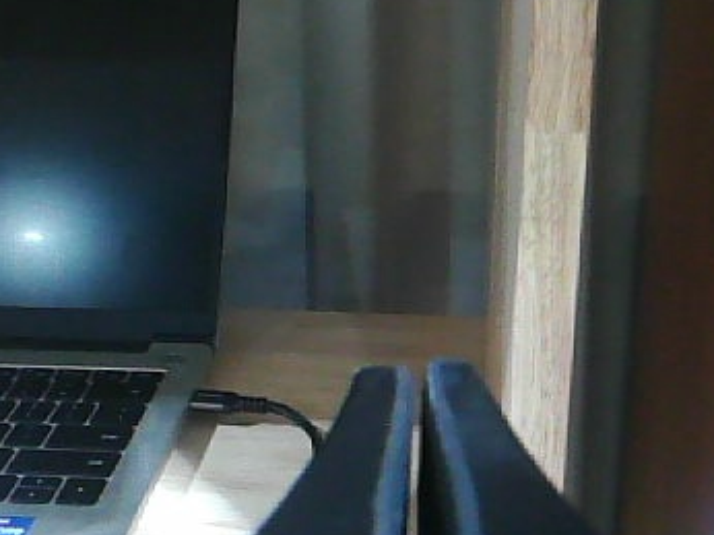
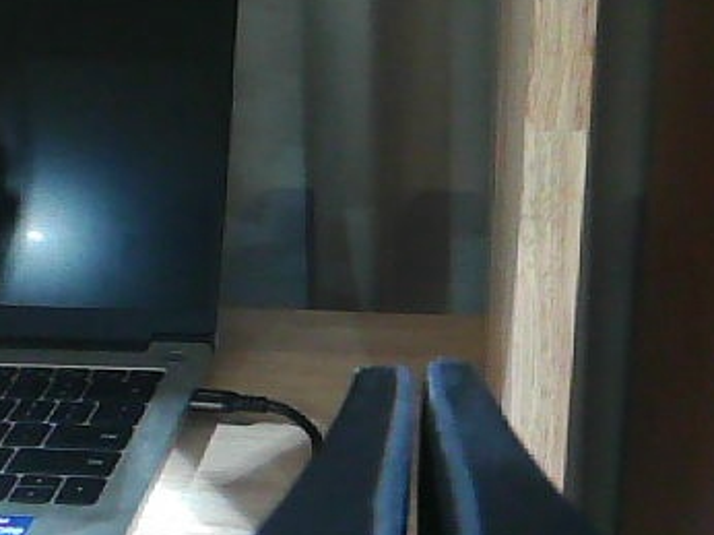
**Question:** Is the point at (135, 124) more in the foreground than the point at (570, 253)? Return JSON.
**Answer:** {"answer": false}

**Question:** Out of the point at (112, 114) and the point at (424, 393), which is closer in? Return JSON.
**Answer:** {"answer": "point at (424, 393)"}

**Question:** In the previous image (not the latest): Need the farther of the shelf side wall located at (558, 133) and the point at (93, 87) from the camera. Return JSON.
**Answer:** {"answer": "point at (93, 87)"}

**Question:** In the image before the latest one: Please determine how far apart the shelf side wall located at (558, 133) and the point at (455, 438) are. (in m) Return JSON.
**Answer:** {"answer_m": 0.194}

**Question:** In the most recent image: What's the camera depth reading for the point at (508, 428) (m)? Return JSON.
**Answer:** {"answer_m": 0.102}

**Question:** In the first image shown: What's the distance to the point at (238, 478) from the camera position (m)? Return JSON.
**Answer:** {"answer_m": 0.482}

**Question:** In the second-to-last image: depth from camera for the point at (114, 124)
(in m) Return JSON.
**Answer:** {"answer_m": 0.580}

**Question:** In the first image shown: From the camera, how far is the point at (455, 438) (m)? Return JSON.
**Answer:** {"answer_m": 0.099}

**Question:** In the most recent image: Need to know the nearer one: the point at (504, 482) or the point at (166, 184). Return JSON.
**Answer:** {"answer": "point at (504, 482)"}

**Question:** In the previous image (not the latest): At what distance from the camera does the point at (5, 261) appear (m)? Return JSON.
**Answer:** {"answer_m": 0.579}

